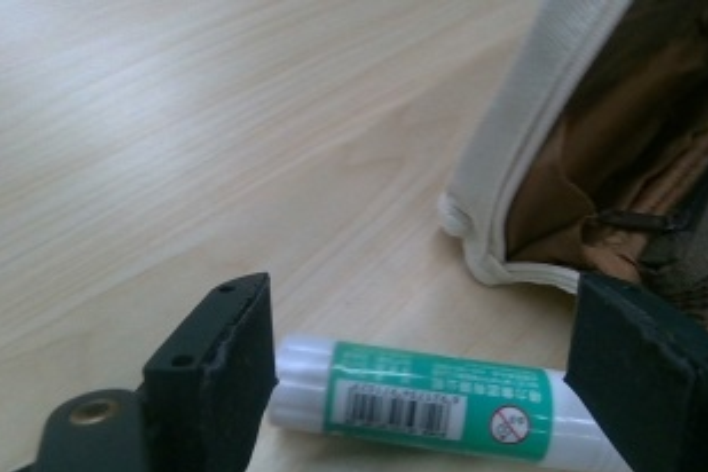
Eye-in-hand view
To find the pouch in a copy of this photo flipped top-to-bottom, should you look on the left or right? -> Right.
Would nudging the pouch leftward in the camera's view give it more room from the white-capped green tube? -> No.
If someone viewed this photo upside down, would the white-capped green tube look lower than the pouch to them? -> No.
